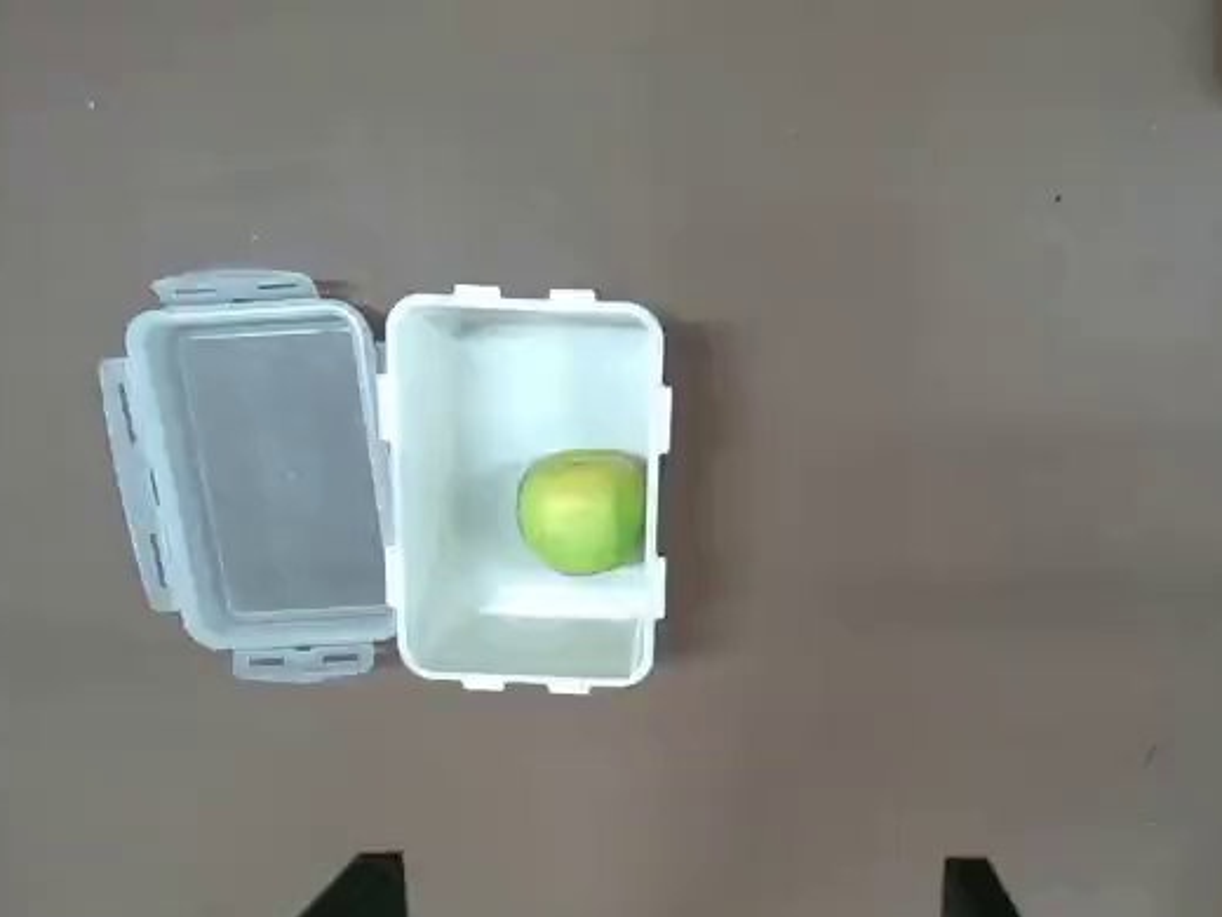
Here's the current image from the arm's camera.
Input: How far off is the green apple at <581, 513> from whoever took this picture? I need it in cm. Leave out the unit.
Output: 51.1
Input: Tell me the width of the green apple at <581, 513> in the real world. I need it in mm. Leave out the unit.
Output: 73
